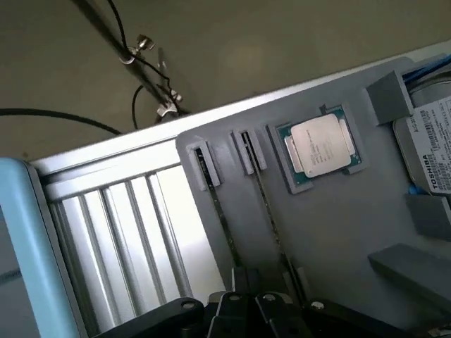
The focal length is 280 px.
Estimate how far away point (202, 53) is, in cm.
110.9
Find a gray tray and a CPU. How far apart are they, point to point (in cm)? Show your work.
Gray tray: at (339, 232), depth ≈ 22.2 cm
CPU: at (322, 146), depth ≈ 21.0 cm
Gap across the image ≈ 7.1 cm
Depth gap = 22.2 − 21.0 = 1.2 cm
Total distance = √(gap across the image² + depth gap²) = √(7.1² + 1.2²) = 7.2 cm
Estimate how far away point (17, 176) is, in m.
0.193
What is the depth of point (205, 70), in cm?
110.4
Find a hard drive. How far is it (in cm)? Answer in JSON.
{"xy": [430, 148], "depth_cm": 18.8}
